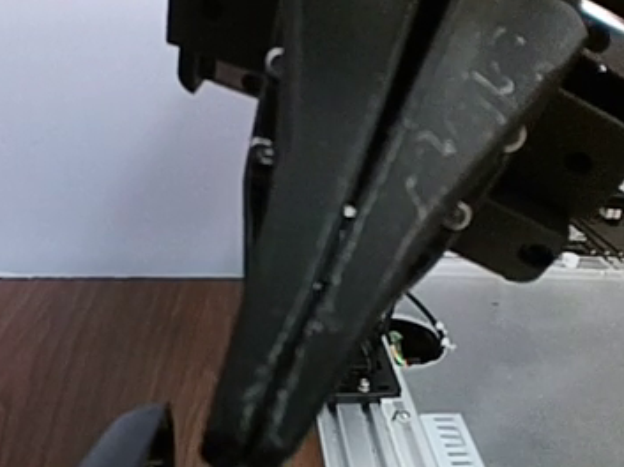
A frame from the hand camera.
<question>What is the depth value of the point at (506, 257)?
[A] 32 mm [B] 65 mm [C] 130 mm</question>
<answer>[C] 130 mm</answer>
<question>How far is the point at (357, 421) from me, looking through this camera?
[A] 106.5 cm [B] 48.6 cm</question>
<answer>[B] 48.6 cm</answer>
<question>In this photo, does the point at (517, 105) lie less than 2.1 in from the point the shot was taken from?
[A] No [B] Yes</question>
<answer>[A] No</answer>
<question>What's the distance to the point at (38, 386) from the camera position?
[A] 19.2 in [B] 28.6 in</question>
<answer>[A] 19.2 in</answer>
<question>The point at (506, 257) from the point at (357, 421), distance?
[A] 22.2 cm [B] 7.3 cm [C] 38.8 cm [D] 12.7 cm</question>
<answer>[C] 38.8 cm</answer>
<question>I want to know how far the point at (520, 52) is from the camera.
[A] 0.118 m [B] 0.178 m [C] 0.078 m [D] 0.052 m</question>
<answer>[C] 0.078 m</answer>
